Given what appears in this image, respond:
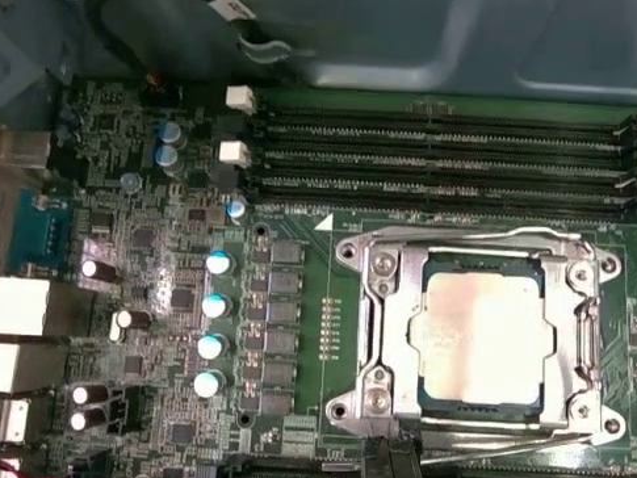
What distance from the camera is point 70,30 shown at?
166mm

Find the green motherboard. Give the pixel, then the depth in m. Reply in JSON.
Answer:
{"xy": [149, 264], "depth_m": 0.192}

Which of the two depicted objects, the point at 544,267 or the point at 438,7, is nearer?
the point at 438,7

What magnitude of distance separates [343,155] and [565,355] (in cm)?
10.5

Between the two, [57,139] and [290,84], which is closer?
[57,139]

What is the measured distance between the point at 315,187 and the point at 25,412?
0.12 metres

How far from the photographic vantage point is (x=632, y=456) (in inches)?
6.60

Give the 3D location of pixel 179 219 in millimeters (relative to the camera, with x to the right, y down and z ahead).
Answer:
(-51, -7, 195)

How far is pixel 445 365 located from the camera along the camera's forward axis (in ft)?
0.56

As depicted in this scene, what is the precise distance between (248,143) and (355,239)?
0.05 metres

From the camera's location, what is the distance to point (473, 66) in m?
0.18

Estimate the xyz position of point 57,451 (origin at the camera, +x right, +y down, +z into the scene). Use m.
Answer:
(-0.089, 0.073, 0.180)

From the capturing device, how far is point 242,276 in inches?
7.45

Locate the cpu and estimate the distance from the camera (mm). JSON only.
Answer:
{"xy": [478, 335], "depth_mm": 172}

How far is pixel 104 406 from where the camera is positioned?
178mm

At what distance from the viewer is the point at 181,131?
0.20m

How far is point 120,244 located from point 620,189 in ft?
0.60

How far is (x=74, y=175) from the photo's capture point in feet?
0.64
